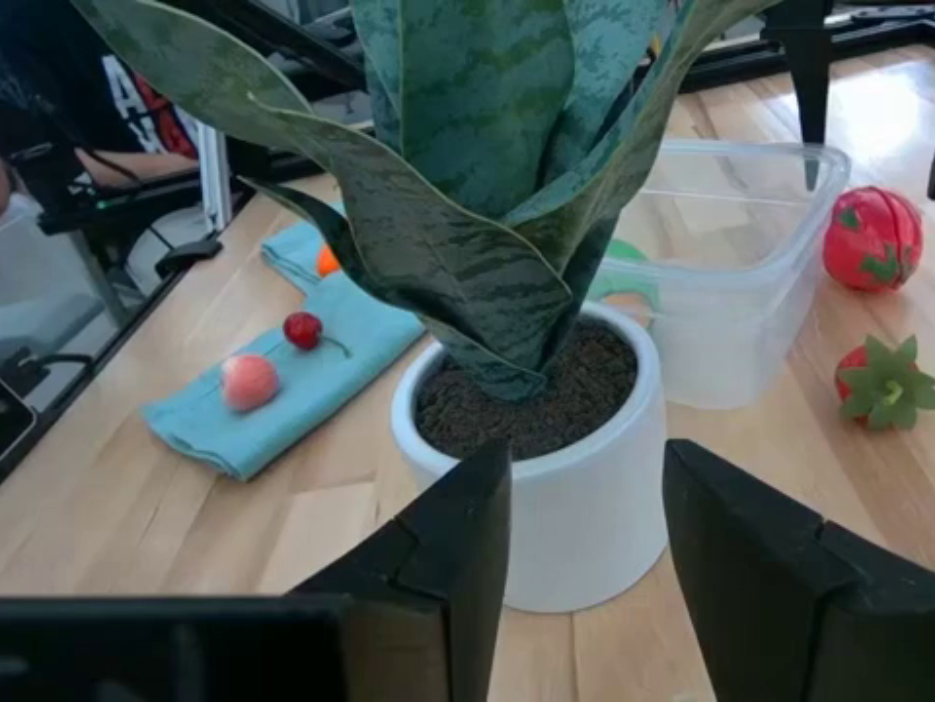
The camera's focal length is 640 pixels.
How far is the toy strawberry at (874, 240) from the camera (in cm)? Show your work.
Real span ~ 5.0 cm
Edge pixels: (860, 290), (888, 192)
Apparent span = sqrt((888 - 860)**2 + (290 - 192)**2) = 102 px
Distance from the camera = focal length * real span / apparent span = 640 * 5.0 / 102 = 31.4 cm
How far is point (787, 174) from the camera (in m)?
0.31
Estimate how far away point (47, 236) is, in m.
0.83
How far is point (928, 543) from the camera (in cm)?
21.9
